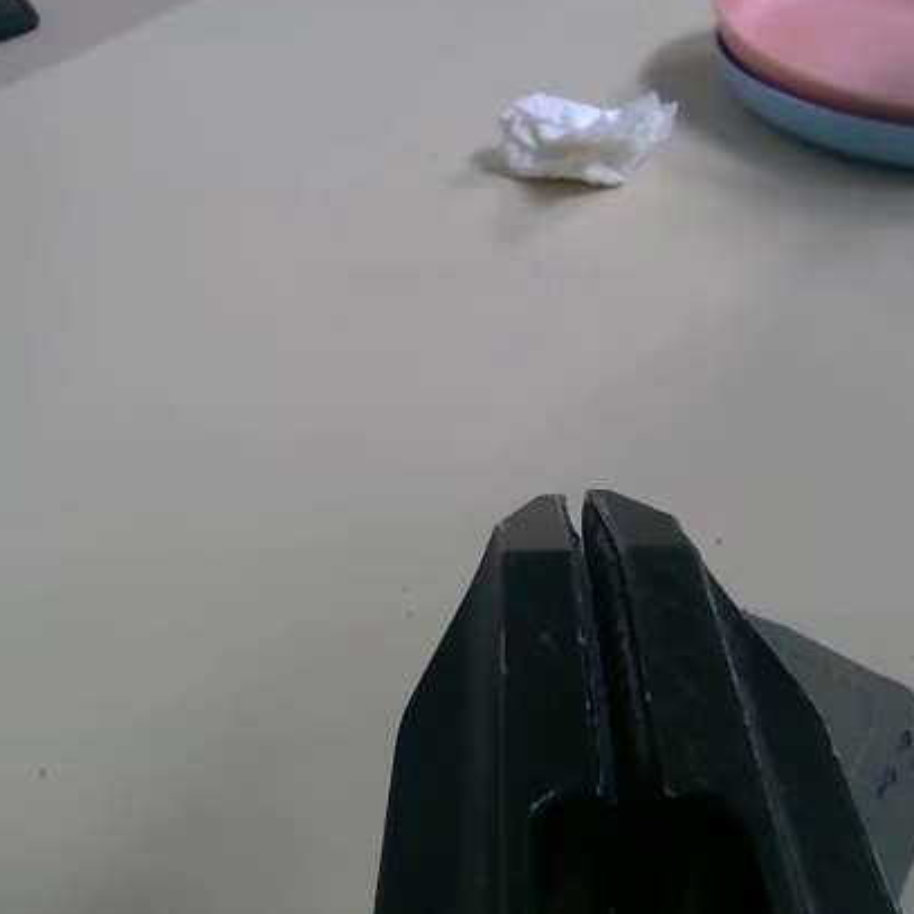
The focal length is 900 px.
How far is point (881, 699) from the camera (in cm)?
15.0
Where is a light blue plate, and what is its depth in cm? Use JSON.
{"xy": [863, 138], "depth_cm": 36.8}
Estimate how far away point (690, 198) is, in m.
0.356
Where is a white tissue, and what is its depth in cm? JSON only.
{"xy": [553, 138], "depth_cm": 35.8}
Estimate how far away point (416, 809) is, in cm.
5.9
